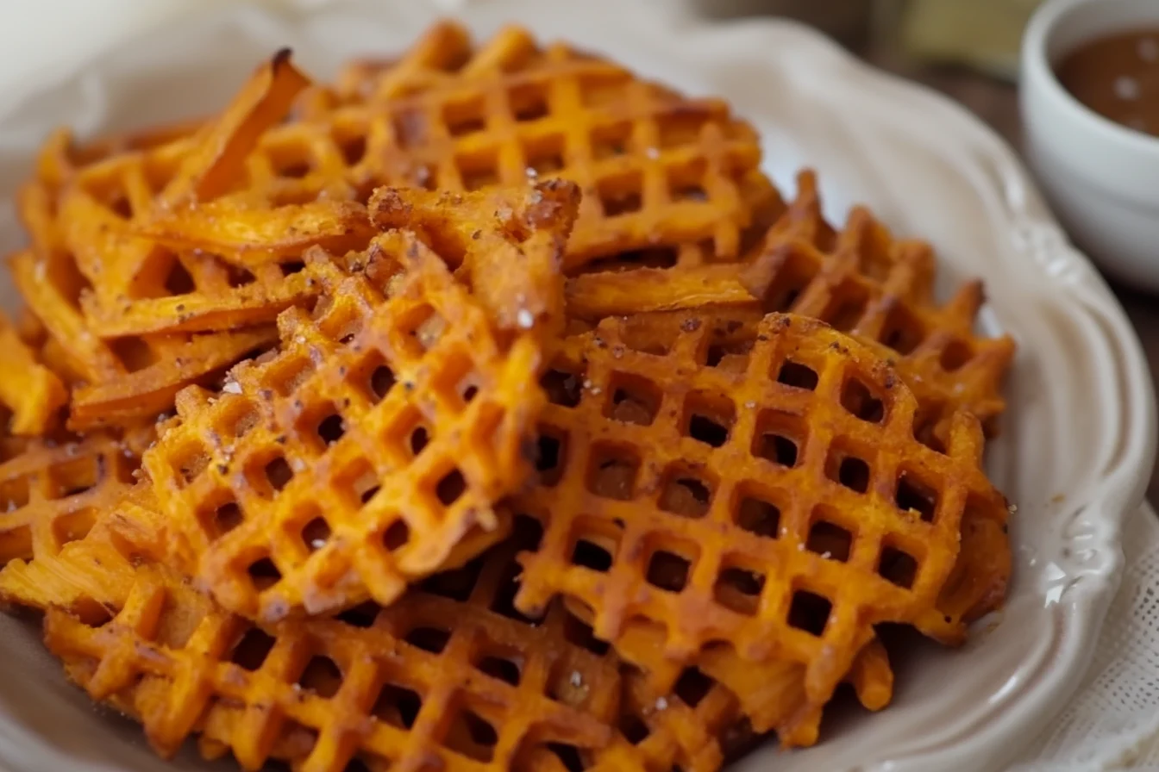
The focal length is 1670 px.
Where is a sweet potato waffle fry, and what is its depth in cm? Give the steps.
Pixel: (748, 495)
Opposite edges: (540, 464), (1003, 519)
Apparent span = sqrt((1003 - 540)**2 + (519 - 464)**2) = 466 px
Real span ~ 5.2 cm
Depth = focal length * real span / apparent span = 1670 * 5.2 / 466 = 18.6 cm
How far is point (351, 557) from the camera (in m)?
0.175
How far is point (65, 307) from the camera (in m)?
0.212
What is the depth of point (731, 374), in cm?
19.2
